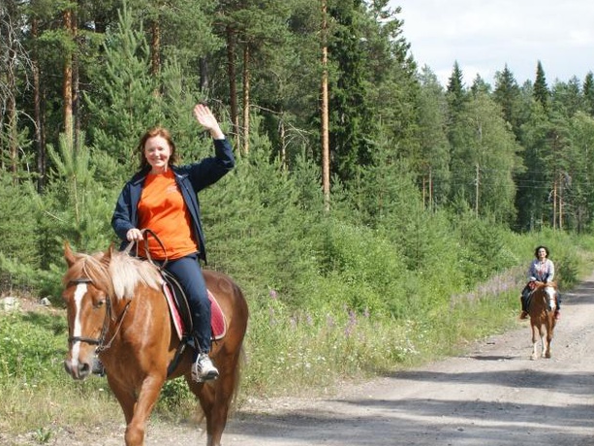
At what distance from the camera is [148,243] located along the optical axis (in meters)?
6.54

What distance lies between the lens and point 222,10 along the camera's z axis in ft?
116

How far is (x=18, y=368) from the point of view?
9863 millimetres

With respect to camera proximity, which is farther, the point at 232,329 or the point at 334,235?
the point at 334,235

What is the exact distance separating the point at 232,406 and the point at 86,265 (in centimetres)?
294

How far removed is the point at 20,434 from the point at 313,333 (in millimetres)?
7519

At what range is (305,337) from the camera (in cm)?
1423

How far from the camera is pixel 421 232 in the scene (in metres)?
29.2

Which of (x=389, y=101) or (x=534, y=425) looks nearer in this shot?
(x=534, y=425)

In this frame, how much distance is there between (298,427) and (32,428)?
10.5ft

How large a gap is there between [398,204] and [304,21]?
36.0ft

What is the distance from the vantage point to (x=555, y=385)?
14.9 metres

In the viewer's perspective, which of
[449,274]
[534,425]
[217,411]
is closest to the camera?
[217,411]

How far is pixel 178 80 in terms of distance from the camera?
1488cm

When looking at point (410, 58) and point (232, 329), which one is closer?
point (232, 329)

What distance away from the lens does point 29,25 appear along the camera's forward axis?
2984 cm

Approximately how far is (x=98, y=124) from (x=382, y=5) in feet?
157

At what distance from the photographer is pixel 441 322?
21.9 meters

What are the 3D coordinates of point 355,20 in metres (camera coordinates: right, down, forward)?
(2.93, -10.33, 42.52)

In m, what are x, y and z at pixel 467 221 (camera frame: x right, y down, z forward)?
(8.03, -0.04, 39.33)

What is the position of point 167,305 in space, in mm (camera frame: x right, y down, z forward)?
(-1018, 650, 6286)

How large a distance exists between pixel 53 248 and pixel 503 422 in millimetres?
10796

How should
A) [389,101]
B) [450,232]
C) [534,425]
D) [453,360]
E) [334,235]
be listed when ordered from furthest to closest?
[389,101]
[450,232]
[334,235]
[453,360]
[534,425]
